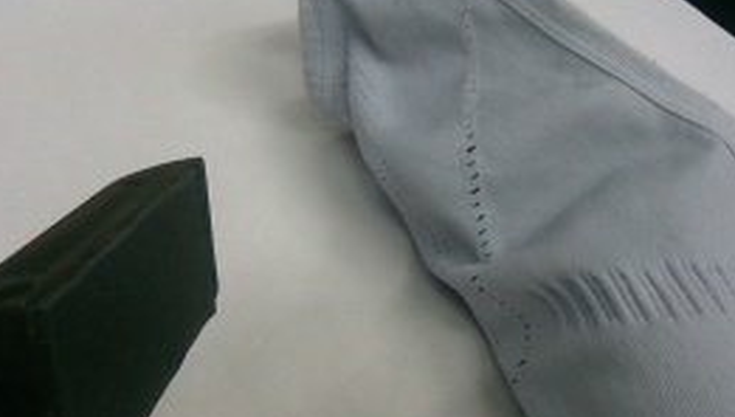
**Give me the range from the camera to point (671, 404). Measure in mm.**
The depth is 150 mm.

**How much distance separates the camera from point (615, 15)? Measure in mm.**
I'd say 370 mm.

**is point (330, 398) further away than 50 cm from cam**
No.

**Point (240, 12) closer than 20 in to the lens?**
Yes.

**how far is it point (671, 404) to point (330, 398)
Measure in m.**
It comes to 0.096 m.

